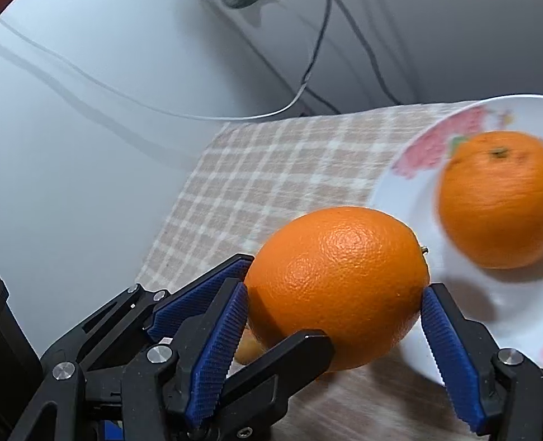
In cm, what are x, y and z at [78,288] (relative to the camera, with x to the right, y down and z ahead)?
(-27.5, 9.7, 42.6)

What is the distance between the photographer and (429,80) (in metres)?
0.415

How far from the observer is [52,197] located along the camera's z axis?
393 mm

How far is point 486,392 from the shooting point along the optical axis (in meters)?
0.058

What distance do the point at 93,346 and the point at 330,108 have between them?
0.552m

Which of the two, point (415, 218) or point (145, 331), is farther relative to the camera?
point (415, 218)

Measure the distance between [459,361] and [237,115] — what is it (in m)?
0.537

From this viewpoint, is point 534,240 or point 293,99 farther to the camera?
point 293,99

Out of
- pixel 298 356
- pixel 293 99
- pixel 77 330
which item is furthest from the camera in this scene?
pixel 293 99

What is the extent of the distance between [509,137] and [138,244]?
18.39 inches

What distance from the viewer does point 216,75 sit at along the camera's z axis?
517 mm

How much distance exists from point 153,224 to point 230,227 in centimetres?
17.7

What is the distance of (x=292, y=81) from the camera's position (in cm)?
58.3

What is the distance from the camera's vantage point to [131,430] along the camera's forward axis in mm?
55

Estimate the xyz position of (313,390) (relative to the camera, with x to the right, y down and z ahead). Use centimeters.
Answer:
(2.4, 11.3, 20.8)

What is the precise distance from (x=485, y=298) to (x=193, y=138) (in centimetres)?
45.8

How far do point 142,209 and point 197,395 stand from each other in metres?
0.444

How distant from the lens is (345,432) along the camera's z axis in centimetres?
17.7

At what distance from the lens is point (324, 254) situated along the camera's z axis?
10.9 centimetres

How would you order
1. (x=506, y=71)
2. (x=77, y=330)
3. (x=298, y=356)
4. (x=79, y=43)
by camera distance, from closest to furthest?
(x=298, y=356), (x=77, y=330), (x=506, y=71), (x=79, y=43)

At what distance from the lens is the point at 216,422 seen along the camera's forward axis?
0.086 metres

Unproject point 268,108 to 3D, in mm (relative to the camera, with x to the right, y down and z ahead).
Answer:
(-9, -199, 592)

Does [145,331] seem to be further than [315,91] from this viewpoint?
No
